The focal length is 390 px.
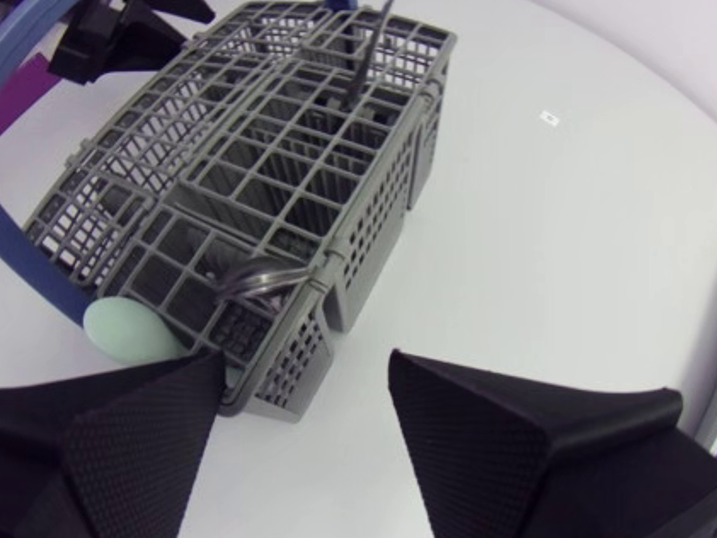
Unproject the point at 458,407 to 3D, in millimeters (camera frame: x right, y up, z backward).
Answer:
(22, -29, -77)

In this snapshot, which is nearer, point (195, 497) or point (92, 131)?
point (195, 497)

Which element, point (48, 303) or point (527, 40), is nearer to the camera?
point (48, 303)

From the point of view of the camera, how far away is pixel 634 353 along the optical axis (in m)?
0.221

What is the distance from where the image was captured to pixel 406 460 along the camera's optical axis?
0.665ft

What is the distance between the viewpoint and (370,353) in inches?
9.10

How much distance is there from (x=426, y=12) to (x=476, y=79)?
150 mm

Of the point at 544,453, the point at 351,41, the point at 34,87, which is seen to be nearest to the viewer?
the point at 544,453

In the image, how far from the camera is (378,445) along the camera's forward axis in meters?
0.207

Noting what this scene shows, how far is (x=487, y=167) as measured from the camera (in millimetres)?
291

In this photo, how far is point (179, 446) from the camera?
7.8 centimetres

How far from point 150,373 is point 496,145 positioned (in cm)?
30.7

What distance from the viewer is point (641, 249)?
25.6cm

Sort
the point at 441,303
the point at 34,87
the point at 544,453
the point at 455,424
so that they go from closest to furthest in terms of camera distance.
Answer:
1. the point at 544,453
2. the point at 455,424
3. the point at 441,303
4. the point at 34,87

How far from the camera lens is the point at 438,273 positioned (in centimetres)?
25.3

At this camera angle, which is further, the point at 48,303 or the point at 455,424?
the point at 48,303

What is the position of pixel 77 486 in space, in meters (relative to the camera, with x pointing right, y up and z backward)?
(-0.039, -0.032, -0.039)

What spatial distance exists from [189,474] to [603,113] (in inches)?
17.45

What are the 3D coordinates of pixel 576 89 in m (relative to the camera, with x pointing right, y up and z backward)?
(0.243, 0.189, -0.340)

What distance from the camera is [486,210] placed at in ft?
0.898

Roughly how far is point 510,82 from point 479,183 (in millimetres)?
148

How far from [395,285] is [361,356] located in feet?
0.170

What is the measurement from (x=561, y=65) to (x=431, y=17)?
0.167 meters
